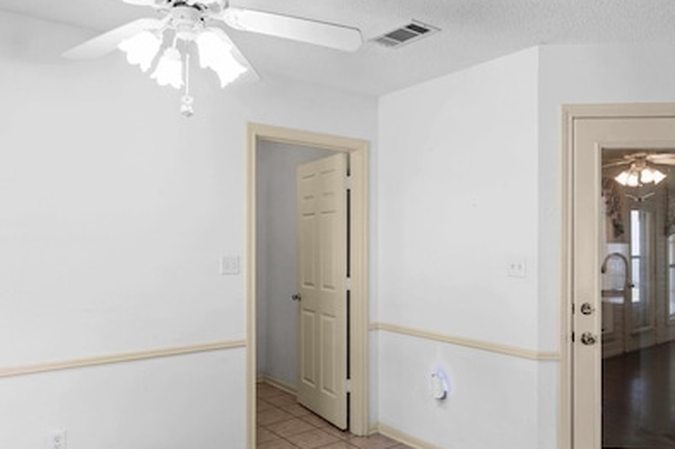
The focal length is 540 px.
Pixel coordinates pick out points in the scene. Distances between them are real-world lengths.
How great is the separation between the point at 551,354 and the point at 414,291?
3.54 feet

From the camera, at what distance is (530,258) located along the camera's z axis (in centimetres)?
294

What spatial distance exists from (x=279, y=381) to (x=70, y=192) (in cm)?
295

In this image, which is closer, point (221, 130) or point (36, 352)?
point (36, 352)

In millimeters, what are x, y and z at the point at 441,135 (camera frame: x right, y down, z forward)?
(674, -561, 3540)

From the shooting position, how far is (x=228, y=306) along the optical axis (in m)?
3.25

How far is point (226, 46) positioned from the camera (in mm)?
1967

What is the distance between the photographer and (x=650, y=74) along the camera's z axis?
2879 mm

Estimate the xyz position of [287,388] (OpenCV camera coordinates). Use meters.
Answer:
(-0.46, 1.53, 4.98)

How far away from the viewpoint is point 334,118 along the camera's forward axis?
149 inches

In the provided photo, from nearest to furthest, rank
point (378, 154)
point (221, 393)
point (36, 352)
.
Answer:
1. point (36, 352)
2. point (221, 393)
3. point (378, 154)

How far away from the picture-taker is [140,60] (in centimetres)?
196

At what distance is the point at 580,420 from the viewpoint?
2810 mm

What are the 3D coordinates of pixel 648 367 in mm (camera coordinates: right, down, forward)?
(1673, 773, 2815)

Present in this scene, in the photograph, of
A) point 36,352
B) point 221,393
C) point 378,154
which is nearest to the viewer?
point 36,352

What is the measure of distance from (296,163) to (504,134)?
2.30 meters

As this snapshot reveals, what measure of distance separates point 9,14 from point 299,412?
326 centimetres

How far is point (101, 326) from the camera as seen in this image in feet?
9.31

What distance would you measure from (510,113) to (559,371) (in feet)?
4.77

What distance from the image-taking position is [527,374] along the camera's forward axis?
292cm

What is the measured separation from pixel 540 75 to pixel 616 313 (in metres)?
1.34

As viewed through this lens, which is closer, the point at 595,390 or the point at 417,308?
the point at 595,390
